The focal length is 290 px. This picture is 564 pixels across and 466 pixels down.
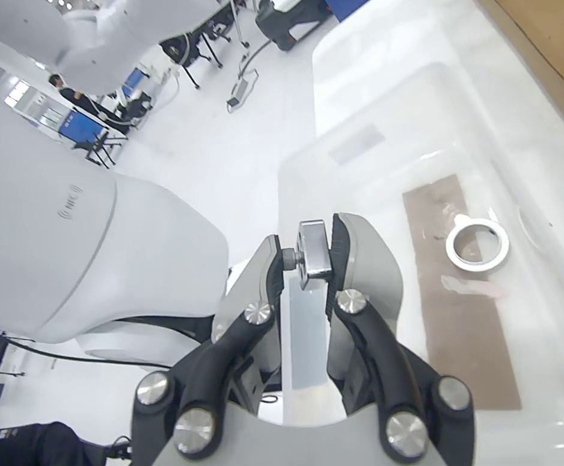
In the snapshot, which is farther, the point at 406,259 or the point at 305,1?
the point at 305,1

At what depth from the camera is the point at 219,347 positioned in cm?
7.7

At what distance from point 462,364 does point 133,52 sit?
613mm

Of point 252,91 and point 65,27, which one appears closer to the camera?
point 65,27

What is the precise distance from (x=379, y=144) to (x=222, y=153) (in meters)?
2.15

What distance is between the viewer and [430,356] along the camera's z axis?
242mm

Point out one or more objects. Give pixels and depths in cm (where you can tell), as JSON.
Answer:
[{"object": "white metal ring", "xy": [477, 245]}, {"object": "brown strip", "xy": [468, 342], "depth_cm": 22.7}]

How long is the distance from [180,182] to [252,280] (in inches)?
105.91

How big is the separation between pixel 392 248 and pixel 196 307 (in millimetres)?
279

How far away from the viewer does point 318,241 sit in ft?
0.40

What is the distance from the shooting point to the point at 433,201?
0.30 meters

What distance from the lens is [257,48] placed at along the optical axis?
274.8 centimetres

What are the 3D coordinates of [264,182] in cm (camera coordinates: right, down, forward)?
(-8.9, -31.7, 183.8)

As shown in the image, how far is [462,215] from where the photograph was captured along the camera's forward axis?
27.1 cm

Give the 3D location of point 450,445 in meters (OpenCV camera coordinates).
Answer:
(0.036, 0.045, 0.057)

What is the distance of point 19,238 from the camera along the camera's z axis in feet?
0.84

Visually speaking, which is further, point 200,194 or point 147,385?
point 200,194

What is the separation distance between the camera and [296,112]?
6.367 feet
